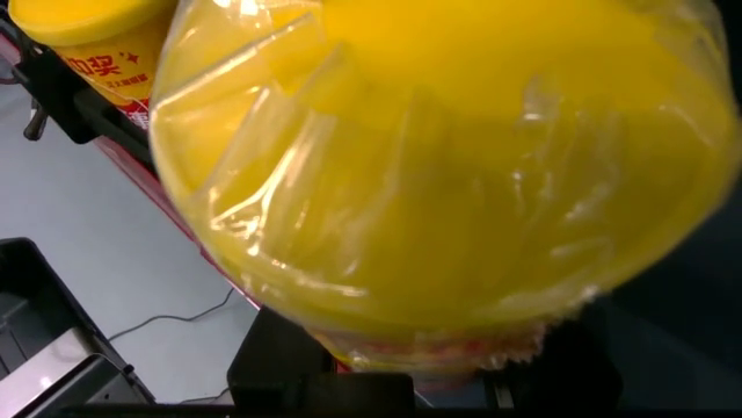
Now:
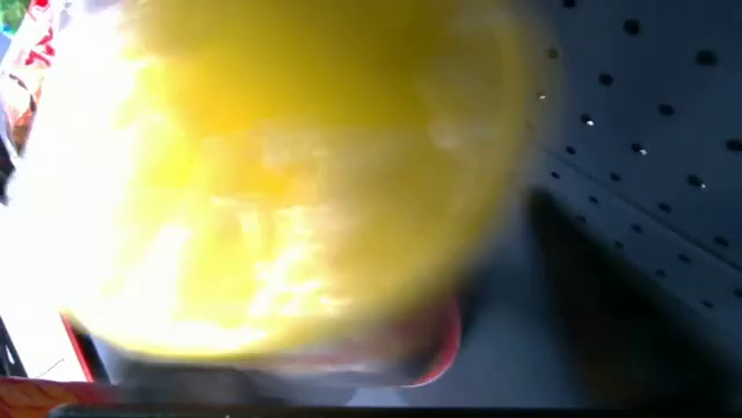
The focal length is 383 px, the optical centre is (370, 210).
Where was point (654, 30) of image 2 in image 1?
out of view
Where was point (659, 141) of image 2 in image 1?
out of view
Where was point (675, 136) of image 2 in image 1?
out of view
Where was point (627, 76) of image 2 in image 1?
out of view
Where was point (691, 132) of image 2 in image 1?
out of view
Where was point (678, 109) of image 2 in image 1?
out of view
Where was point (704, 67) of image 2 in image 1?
out of view
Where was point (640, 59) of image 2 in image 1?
out of view
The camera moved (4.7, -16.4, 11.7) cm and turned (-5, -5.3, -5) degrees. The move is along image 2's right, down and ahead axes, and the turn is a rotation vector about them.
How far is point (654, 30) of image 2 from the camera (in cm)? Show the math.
In image 1: out of view, so can't triangulate
Depth ≈ 13.2 cm
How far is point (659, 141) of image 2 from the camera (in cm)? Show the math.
In image 1: out of view, so can't triangulate
Depth ≈ 15.8 cm
